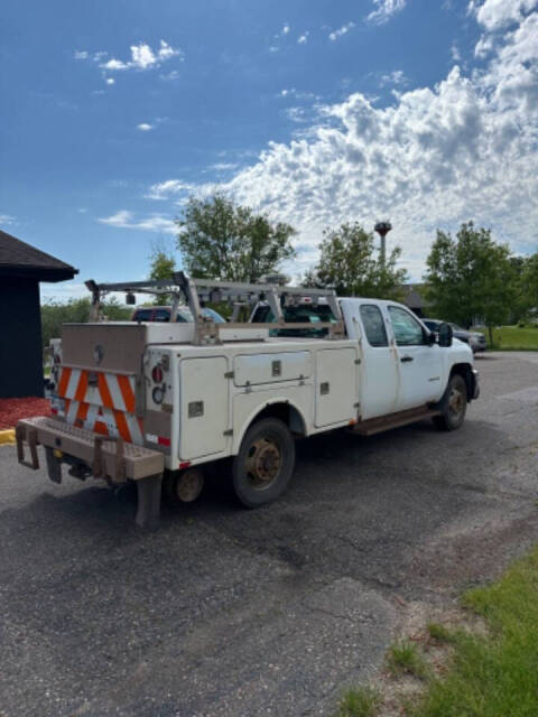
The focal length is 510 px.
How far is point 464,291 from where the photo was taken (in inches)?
1179

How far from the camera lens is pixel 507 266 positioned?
99.0ft

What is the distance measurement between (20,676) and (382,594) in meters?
2.18

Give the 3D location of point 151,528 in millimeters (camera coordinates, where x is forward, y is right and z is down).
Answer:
(4059, -933, 1353)

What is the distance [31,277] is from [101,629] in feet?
27.5

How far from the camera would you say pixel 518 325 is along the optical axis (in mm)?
71125

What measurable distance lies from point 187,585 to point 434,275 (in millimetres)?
30313

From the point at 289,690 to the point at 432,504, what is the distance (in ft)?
9.55

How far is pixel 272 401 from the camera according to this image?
4.68 metres

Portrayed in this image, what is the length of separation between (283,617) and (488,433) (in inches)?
231

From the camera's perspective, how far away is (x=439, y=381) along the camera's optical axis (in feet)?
24.3

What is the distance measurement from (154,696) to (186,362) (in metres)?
2.19

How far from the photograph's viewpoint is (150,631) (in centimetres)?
304

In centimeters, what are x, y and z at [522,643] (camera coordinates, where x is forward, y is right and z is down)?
(274, 136, 153)

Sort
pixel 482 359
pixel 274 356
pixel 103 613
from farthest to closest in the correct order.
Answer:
pixel 482 359 → pixel 274 356 → pixel 103 613

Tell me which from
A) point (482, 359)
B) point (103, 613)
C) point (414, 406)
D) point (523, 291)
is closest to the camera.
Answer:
point (103, 613)

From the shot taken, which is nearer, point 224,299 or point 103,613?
point 103,613

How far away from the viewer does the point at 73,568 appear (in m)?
3.77

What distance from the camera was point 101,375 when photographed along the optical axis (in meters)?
4.59

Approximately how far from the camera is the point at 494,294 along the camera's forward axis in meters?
29.6

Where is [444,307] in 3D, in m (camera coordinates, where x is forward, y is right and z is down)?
(30.44, 10.48, -3.05)

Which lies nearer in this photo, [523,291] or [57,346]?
[57,346]

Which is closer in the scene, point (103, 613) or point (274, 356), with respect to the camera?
point (103, 613)
